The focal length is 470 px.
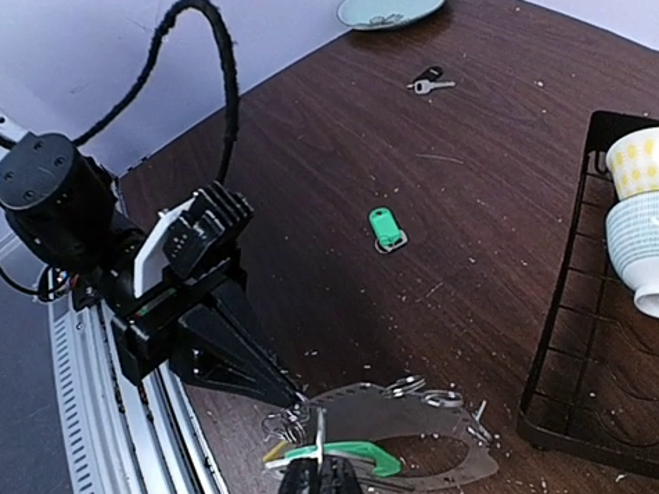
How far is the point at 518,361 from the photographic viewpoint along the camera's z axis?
33.8 cm

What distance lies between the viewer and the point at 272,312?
0.445m

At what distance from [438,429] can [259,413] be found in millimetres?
151

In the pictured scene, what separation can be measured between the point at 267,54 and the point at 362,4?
0.192m

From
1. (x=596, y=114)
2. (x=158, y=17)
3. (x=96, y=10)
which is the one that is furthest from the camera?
(x=158, y=17)

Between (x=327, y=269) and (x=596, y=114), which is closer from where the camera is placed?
(x=596, y=114)

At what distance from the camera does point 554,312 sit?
0.313m

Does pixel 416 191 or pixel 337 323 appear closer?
pixel 337 323

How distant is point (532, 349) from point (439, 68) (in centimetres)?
41.1

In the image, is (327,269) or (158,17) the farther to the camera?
(158,17)

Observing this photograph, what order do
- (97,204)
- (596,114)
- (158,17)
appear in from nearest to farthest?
(97,204), (596,114), (158,17)

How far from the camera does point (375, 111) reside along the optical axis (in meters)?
0.582

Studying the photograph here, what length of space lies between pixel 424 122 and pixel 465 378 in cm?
31.5

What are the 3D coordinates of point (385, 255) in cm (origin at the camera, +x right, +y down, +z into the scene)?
(5.3, 0.8, 44.2)

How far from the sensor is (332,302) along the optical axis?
429 mm

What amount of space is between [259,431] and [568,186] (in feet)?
1.190

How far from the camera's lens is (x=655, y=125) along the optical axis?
332 mm

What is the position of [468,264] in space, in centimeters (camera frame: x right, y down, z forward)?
(12.3, 1.6, 40.5)

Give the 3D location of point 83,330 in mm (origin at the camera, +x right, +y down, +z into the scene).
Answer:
(-295, 103, 509)

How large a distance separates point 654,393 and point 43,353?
64.1 cm

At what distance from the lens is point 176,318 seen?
0.254 meters

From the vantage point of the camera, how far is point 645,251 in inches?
10.31

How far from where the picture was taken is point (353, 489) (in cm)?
7.9
